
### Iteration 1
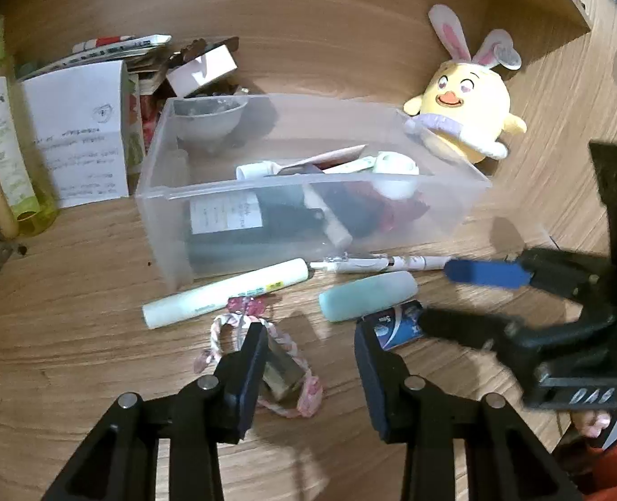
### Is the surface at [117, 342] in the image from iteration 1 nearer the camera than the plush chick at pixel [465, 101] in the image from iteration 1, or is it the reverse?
The surface at [117, 342] in the image from iteration 1.


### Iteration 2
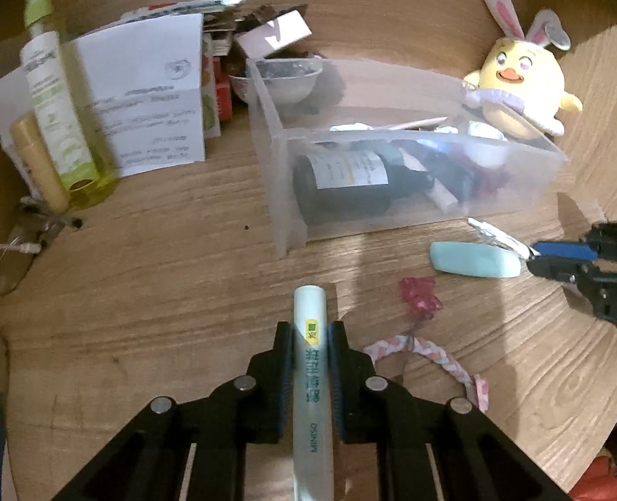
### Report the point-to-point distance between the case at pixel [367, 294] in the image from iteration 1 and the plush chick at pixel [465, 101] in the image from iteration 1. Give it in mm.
Approximately 340 mm.

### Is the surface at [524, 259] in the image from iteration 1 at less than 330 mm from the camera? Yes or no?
Yes.


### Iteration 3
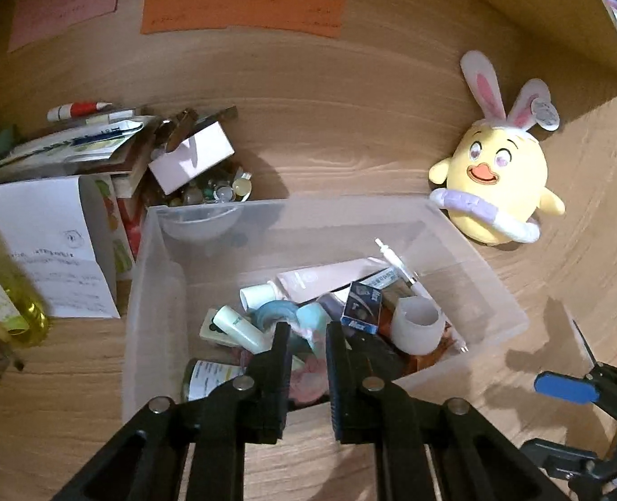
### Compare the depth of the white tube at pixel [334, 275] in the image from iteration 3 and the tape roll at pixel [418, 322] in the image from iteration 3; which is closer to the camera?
The tape roll.

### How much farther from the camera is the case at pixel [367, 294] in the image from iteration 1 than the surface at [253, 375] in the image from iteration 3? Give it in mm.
90 mm.

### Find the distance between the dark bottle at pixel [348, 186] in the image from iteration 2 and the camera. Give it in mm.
Approximately 135 mm.

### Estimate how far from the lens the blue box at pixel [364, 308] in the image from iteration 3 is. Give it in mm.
Approximately 200 mm.

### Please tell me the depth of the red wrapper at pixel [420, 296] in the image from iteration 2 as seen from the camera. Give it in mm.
Approximately 150 mm.

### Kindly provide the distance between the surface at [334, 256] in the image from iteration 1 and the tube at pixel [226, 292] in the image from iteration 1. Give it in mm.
Approximately 84 mm.

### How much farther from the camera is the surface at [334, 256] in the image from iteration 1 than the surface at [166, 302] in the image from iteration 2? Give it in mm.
65 mm.

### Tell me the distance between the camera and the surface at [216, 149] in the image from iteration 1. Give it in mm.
Approximately 267 mm.

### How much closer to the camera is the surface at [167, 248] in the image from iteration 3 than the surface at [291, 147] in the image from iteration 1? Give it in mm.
86 mm.

